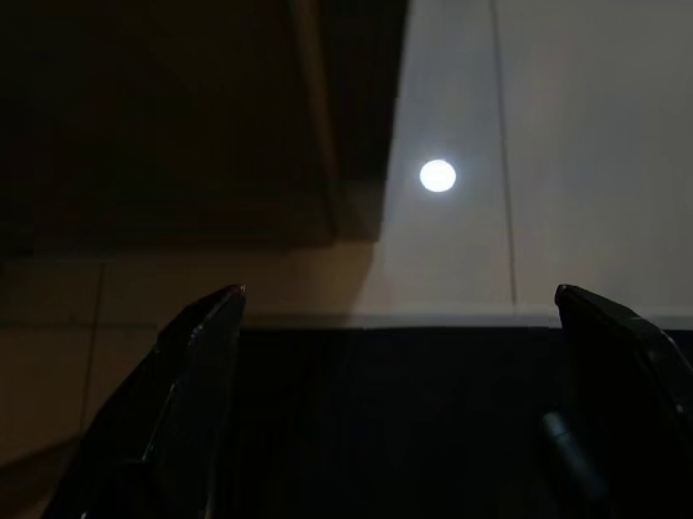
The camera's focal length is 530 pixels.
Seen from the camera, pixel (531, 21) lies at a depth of 83 centimeters.
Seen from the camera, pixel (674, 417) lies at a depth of 7 centimeters.
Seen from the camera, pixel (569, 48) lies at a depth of 82 centimeters.
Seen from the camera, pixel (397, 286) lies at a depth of 73 centimeters.
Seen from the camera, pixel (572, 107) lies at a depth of 79 centimeters.
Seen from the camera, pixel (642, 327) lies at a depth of 9 centimeters.
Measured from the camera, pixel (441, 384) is 69 centimeters away.
